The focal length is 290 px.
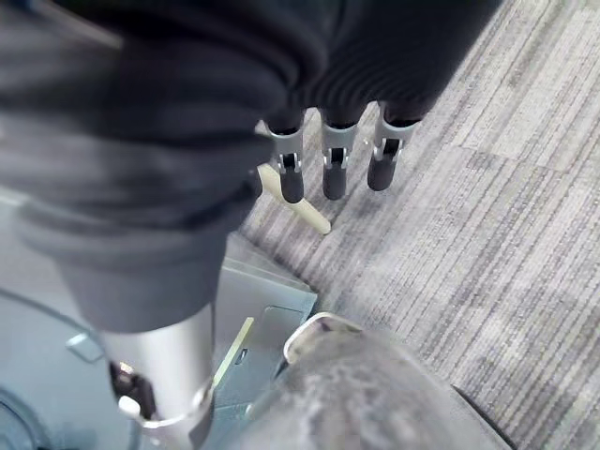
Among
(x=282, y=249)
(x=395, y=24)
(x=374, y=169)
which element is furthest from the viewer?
(x=282, y=249)

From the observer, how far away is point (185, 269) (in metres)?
0.061

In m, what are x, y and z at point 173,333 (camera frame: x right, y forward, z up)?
(-0.025, 0.066, -0.021)

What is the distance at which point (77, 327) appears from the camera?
23.7cm

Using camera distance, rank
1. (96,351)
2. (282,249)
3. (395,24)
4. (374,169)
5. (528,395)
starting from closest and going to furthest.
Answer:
1. (395,24)
2. (374,169)
3. (96,351)
4. (528,395)
5. (282,249)

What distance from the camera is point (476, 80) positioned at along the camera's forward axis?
464 mm

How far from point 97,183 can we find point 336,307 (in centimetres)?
44.7

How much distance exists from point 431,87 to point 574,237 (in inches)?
15.16

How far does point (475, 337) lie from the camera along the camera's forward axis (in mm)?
357

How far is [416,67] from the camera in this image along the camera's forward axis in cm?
7.4

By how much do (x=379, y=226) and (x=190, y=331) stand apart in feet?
1.440

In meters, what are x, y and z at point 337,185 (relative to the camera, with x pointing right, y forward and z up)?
(0.031, 0.178, 0.033)

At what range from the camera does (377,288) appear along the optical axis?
44.0 cm

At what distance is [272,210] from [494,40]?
1.528 feet

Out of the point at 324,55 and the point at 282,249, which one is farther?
the point at 282,249

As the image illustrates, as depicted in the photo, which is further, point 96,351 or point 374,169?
point 96,351

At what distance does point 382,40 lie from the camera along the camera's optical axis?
0.208ft

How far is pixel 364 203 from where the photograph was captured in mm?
499

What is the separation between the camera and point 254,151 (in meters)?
0.062

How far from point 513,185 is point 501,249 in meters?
0.090

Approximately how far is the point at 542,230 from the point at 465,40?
0.392 metres

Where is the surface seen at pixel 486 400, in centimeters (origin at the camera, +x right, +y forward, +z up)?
(22.5, 33.3, -18.2)
